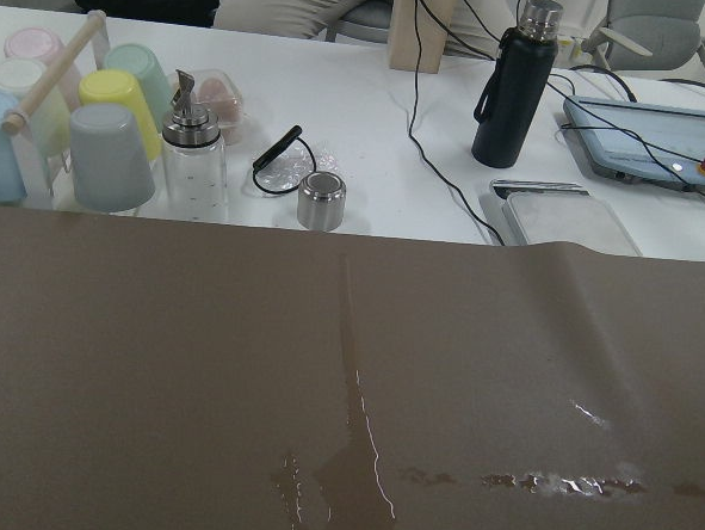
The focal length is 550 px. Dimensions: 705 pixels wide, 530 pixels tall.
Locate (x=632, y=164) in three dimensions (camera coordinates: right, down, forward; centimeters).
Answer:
(42.1, -15.1, 82.9)

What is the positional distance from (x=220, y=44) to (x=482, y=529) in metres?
0.931

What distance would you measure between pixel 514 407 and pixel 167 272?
11.51 inches

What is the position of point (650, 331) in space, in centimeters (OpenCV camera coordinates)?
(25.8, 5.7, 47.7)

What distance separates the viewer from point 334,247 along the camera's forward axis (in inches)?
19.88

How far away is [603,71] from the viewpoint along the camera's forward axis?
1128 mm

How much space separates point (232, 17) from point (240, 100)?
443 millimetres

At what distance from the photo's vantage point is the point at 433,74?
1.033 m

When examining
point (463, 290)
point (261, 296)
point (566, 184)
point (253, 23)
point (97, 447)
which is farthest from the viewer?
point (253, 23)

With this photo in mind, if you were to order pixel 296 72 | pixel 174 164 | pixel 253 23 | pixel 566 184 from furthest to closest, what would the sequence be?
pixel 253 23
pixel 296 72
pixel 566 184
pixel 174 164

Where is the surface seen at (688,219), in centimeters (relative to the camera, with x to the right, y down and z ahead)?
(48.7, -6.7, 79.8)

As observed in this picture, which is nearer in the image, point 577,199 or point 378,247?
point 378,247

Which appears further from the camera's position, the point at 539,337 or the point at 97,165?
the point at 97,165

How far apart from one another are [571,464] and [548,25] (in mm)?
554

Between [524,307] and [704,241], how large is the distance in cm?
44.6

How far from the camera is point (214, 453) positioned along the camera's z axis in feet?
1.158

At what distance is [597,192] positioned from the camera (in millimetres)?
817

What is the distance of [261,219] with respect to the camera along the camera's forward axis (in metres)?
0.678

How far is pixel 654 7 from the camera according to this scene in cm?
183.1

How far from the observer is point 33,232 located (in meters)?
0.470

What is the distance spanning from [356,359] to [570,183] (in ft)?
1.821

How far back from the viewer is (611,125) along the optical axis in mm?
897
